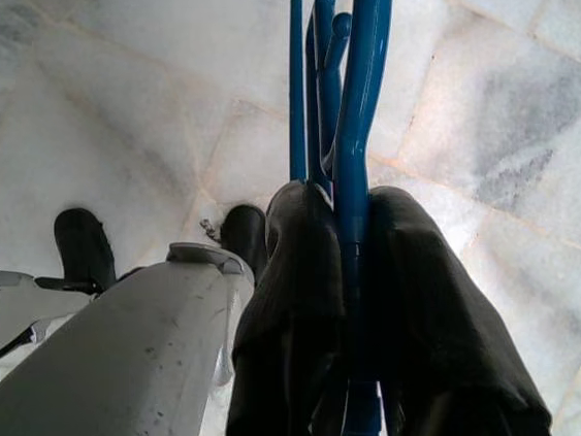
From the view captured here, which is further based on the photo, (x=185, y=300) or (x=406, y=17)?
(x=406, y=17)

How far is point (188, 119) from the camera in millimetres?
614

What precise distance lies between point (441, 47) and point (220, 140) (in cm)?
36.1

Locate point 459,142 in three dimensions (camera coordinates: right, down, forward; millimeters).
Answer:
(263, -117, 635)

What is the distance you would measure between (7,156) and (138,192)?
20.2cm

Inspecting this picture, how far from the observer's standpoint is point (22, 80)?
1.987ft

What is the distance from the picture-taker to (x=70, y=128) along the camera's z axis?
2.022 ft

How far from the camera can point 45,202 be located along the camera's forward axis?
634 millimetres

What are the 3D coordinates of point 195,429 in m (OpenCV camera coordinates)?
(-0.037, 0.084, 0.166)

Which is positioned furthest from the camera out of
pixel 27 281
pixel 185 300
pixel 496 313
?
pixel 27 281

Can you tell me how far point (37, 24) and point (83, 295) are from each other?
0.39m

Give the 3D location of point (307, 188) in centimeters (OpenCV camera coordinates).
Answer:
(0.3, -0.6, 8.5)

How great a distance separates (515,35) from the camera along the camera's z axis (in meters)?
0.61

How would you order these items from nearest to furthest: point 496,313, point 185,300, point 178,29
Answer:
point 496,313
point 185,300
point 178,29

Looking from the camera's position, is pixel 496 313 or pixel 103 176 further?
pixel 103 176

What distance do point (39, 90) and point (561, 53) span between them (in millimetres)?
784

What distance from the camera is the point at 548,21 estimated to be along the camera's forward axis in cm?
60.7

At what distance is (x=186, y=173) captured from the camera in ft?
2.05

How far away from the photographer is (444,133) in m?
0.63

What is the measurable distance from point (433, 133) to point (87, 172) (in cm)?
53.0

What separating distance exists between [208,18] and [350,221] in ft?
1.96

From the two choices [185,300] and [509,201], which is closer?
[185,300]

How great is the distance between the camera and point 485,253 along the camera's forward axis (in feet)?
2.17
